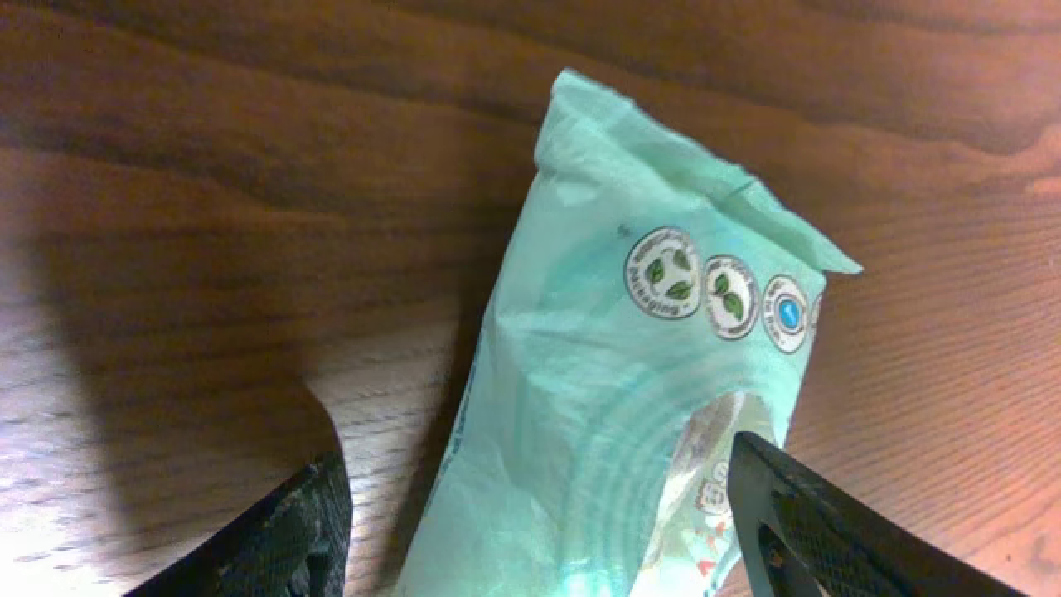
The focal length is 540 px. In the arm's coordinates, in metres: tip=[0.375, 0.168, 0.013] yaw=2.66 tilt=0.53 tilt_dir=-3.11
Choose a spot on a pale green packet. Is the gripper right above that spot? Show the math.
Pale green packet: pixel (650, 322)
Where the gripper would land: (524, 493)
Gap right in the picture ~ 0.013 m
Gap up in the picture ~ 0.033 m
Picture right, in the arm's axes = (cos(yaw), sin(yaw)) = (cos(2.66), sin(2.66)) = (-0.886, 0.463)
Picture up, in the arm's axes = (-sin(yaw), cos(yaw)) = (-0.463, -0.886)
Move = gap right * picture right + gap up * picture up = 0.013 * (-0.886, 0.463) + 0.033 * (-0.463, -0.886) = (-0.027, -0.023) m
Target = tip + move = (0.375, 0.168) + (-0.027, -0.023) = (0.348, 0.145) m
Length of the move = sqrt((-0.027)**2 + (-0.023)**2) = 0.035 m
Lined up (within 0.02 m)? 0.035 >= 0.02, so no
